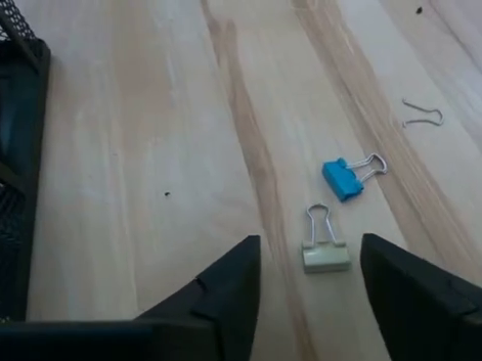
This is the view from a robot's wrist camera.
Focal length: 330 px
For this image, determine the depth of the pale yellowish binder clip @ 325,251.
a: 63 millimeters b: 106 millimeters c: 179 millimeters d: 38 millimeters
b
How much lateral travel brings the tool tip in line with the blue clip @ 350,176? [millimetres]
Right: 18 millimeters.
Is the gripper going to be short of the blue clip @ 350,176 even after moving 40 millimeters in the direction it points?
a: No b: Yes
a
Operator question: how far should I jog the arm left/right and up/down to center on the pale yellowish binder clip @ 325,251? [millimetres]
Right: 5 millimeters and down: 0 millimeters.
